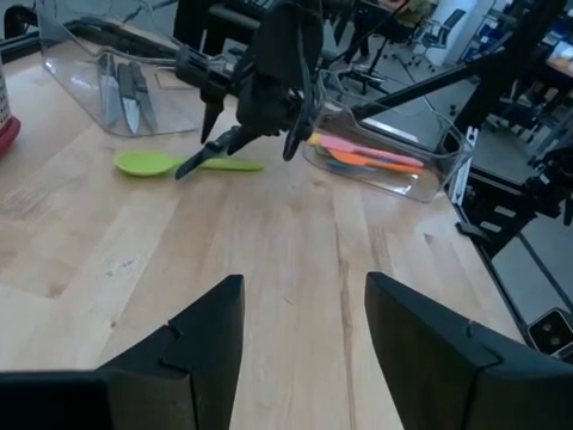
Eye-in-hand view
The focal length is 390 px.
The surface at (474, 252) is how far from the surface at (80, 49) in cm?
=> 70.3
Tell me whether the surface at (474, 252) is closer to the camera than the surface at (461, 36).
=> yep
whats closer to the camera the surface at (358, 148) or the surface at (522, 110)
=> surface at (358, 148)
Let me know the depth of the surface at (473, 96). I need it in cm.
=> 71.9
Guess how far the surface at (80, 49) is from the lens. I need it in cm.
=> 62.4
Need depth of the surface at (487, 252) from the camera. I need it in cm.
=> 60.2
What is the Euclidean distance between the surface at (487, 252) and the surface at (461, 36) in cm?
=> 477.4
